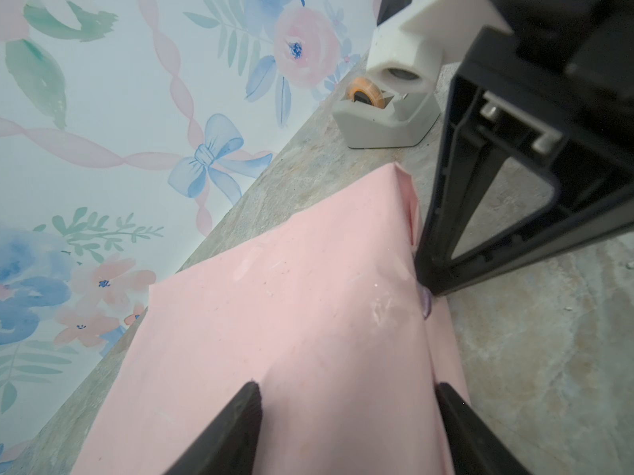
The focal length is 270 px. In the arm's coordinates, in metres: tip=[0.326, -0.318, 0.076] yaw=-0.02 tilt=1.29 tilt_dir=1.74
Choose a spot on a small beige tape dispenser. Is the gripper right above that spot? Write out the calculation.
Small beige tape dispenser: at (381, 119)
Spot straight below the gripper: (348, 397)
Gap right in the image ≈ 0.024 m
Gap up in the image ≈ 0.249 m
Image right, in the arm's axes = (cos(yaw), sin(yaw)) = (cos(-0.02), sin(-0.02)) = (1.000, -0.020)
Image up, in the arm's axes = (-sin(yaw), cos(yaw)) = (0.020, 1.000)
Move = gap right × image right + gap up × image up = 0.024 × (1.000, -0.020) + 0.249 × (0.020, 1.000) = (0.029, 0.249) m
New position = tip + move = (0.326, -0.318) + (0.029, 0.249) = (0.355, -0.069) m
Length of the move = √(0.029² + 0.249²) = 0.251 m
Lined up (within 0.02 m)? 0.251 ≥ 0.02, so no
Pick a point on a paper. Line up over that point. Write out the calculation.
Paper: at (296, 314)
Spot straight below the gripper: (348, 397)
Gap right in the image ≈ -0.017 m
Gap up in the image ≈ 0.030 m
Image right, in the arm's axes = (cos(yaw), sin(yaw)) = (cos(-0.02), sin(-0.02)) = (1.000, -0.020)
Image up, in the arm's axes = (-sin(yaw), cos(yaw)) = (0.020, 1.000)
Move = gap right × image right + gap up × image up = -0.017 × (1.000, -0.020) + 0.030 × (0.020, 1.000) = (-0.016, 0.030) m
New position = tip + move = (0.326, -0.318) + (-0.016, 0.030) = (0.310, -0.288) m
Length of the move = √((-0.016)² + 0.030²) = 0.034 m
Already lined up (within 0.02 m)? 0.034 ≥ 0.02, so no
